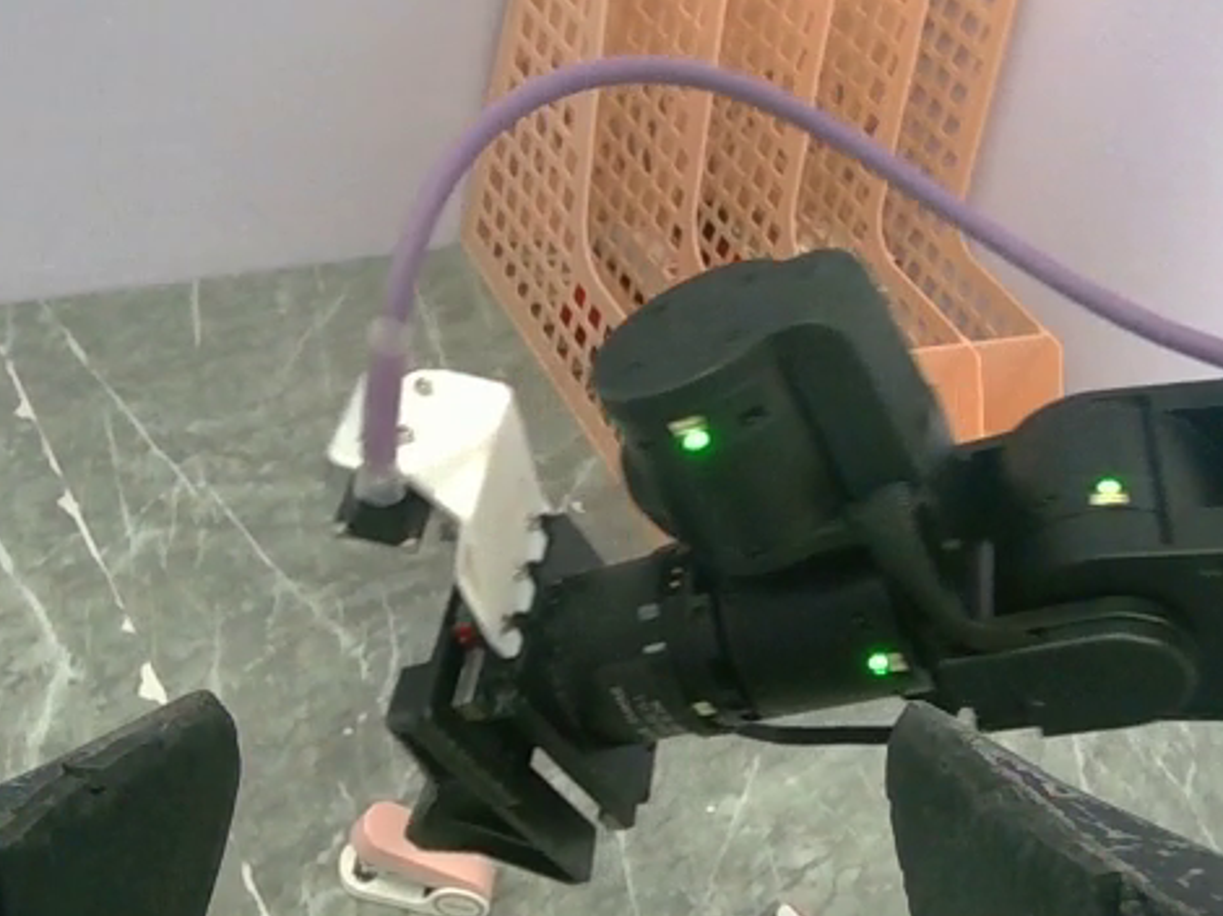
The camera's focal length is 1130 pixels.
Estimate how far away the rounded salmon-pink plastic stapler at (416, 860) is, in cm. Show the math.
Physical size ≈ 6.2 cm
Opposite edges: (347, 843), (494, 880)
Apparent size = √((494 − 347)² + (880 − 843)²) = 152 px
Depth = focal length × physical size ÷ apparent size = 1130 × 6.2 ÷ 152 = 46.1 cm
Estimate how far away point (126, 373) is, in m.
0.640
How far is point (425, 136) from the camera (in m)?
0.735
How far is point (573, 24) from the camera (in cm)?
64.1
